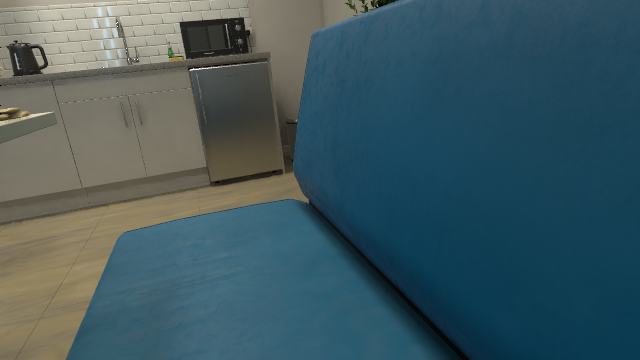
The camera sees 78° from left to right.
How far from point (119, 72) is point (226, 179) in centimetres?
104.5

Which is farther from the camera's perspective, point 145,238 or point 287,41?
point 287,41

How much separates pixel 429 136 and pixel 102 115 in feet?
8.699

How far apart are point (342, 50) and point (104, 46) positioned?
9.281 ft

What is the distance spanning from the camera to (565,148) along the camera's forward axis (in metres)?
0.362

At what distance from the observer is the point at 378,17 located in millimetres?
754

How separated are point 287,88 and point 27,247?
2.248 metres

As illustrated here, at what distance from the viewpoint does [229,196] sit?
2.679 m

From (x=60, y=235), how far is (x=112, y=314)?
1933 millimetres

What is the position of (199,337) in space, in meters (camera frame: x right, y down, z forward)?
(-0.190, 0.249, 0.628)

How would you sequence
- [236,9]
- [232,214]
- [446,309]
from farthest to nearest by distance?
[236,9], [232,214], [446,309]

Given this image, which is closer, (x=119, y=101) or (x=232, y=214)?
(x=232, y=214)

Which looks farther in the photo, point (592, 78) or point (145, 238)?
point (145, 238)

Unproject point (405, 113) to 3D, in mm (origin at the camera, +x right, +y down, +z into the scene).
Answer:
(135, -105, 627)

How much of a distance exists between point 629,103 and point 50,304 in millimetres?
1885

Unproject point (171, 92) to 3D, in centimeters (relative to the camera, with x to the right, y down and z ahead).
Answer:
(-102.3, -60.3, 274.0)

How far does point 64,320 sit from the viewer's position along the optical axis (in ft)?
4.728

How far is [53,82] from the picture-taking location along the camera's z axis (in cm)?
251.4

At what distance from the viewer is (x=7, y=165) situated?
8.343 ft

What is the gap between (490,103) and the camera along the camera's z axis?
1.494ft

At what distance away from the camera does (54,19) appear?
291.0cm

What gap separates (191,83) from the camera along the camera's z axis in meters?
2.794

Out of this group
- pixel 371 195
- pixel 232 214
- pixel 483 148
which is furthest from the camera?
pixel 232 214
